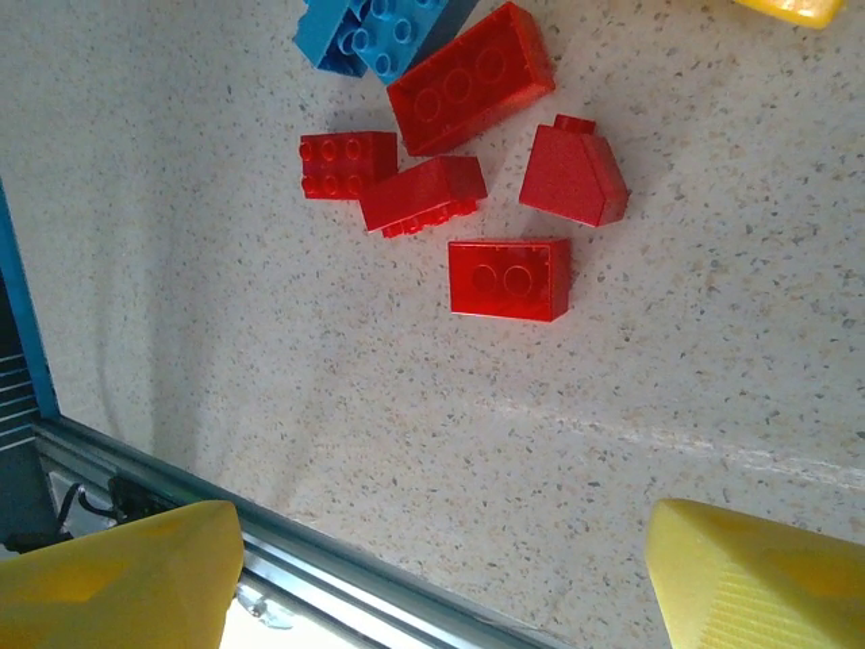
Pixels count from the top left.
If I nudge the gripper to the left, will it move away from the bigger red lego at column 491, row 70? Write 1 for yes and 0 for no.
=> 1
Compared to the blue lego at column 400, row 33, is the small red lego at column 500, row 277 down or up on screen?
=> down
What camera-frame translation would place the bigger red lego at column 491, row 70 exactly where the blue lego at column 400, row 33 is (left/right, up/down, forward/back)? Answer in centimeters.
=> 3.6 cm left, 2.6 cm up, 2.1 cm forward
